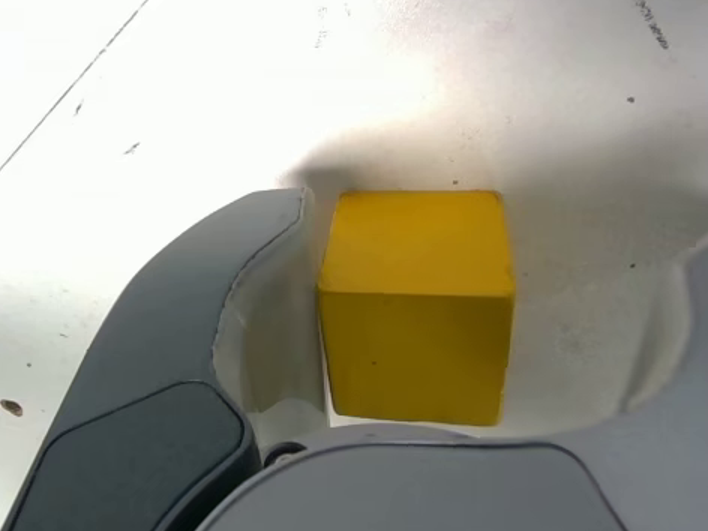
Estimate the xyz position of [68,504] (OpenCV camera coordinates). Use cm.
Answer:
(-3.1, 2.6, 6.1)

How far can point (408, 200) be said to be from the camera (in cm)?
14.6

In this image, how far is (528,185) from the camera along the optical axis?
0.475 ft

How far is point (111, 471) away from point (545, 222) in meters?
0.120

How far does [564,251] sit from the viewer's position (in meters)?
0.155

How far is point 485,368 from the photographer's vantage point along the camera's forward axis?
0.124 meters

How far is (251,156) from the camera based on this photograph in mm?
148

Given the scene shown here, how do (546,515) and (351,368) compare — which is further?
(351,368)

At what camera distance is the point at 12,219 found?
0.561 feet

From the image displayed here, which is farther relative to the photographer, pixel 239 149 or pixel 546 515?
pixel 239 149

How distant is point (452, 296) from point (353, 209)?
1.56 inches

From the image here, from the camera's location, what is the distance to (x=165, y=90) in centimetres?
14.0

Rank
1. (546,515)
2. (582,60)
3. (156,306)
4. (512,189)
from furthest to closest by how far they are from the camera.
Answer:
(512,189) > (582,60) > (156,306) > (546,515)

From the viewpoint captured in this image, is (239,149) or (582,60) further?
(239,149)

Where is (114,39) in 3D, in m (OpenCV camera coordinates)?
(-0.057, -0.054, 0.133)

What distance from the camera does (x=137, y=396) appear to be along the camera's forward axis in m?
0.072

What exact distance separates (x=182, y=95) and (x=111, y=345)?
8.0cm

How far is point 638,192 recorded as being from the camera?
143 millimetres

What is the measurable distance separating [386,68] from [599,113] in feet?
0.158

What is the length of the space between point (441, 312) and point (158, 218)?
3.53 inches

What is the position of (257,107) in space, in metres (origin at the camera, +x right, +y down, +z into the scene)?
(-0.024, -0.038, 0.140)

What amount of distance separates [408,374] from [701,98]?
85 millimetres

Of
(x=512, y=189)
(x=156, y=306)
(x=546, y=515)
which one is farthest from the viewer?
(x=512, y=189)
